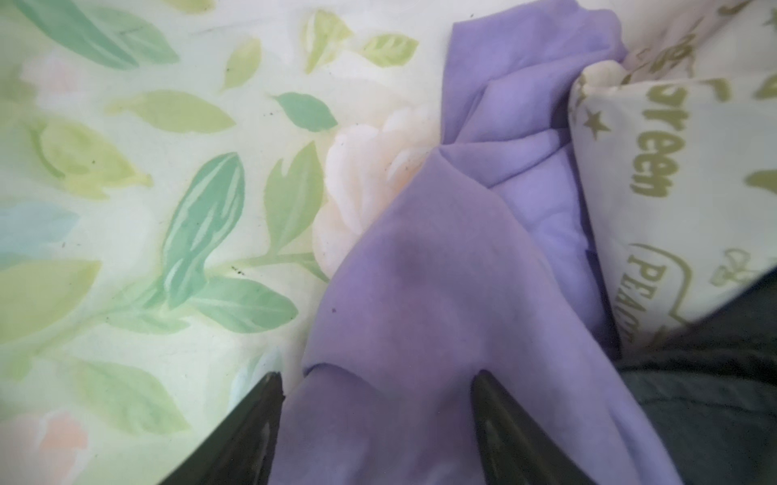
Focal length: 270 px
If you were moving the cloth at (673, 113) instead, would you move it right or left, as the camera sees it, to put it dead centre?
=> Left
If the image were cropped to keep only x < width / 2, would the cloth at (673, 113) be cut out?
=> Yes
